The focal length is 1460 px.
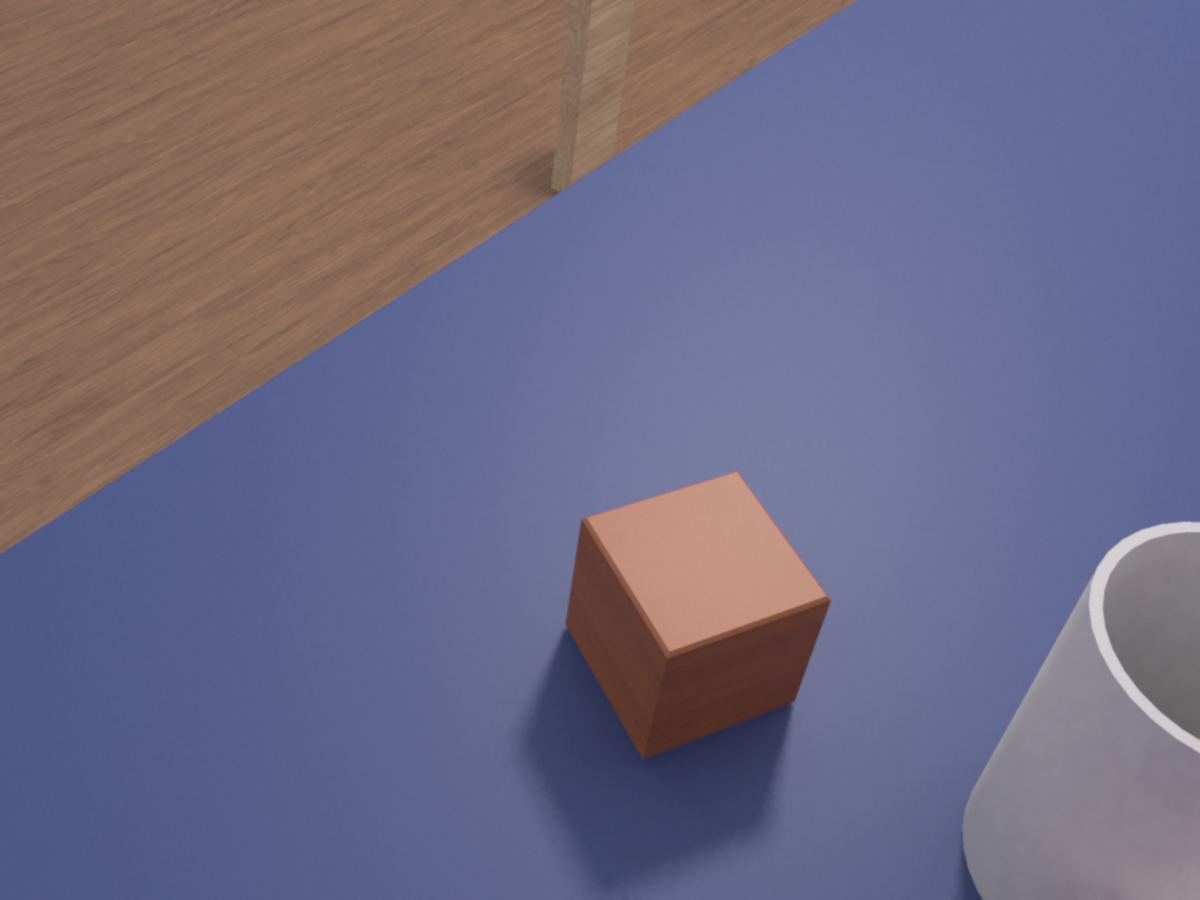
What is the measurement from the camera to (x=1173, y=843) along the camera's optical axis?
1.040ft

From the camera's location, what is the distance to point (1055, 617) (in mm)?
445

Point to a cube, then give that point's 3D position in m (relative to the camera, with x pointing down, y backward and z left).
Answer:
(692,611), at (0.041, -0.369, -0.023)

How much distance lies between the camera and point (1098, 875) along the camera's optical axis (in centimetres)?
33.6

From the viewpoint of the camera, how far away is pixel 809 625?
382 mm

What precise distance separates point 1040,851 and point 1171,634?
0.07 m

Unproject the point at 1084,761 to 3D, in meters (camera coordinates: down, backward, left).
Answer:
(0.069, -0.324, -0.108)

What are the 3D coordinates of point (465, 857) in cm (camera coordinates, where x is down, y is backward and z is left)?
(10.3, -36.9, 3.4)

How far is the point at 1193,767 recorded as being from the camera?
0.30 meters

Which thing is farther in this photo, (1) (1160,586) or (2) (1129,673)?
(2) (1129,673)

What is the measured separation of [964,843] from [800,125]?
334 millimetres

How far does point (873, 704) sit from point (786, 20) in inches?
85.92

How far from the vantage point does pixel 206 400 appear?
66.50 inches

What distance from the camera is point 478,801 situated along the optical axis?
38.0 centimetres

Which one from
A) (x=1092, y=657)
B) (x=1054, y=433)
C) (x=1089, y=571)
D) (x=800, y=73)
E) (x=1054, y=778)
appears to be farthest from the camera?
(x=800, y=73)

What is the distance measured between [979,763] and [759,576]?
8.8cm

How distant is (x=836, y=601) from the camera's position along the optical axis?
44.0cm

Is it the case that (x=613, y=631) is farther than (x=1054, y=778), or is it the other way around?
(x=613, y=631)
